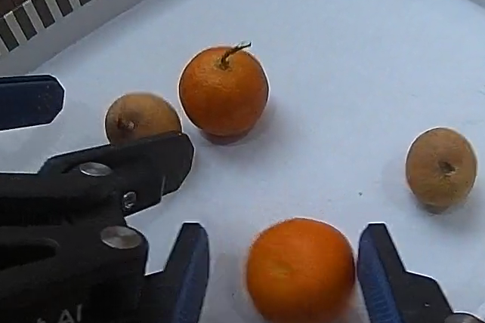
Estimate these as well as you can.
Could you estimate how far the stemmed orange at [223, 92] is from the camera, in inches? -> 6.2in
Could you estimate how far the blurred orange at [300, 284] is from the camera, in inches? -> 4.4in
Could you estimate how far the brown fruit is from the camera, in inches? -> 6.1in
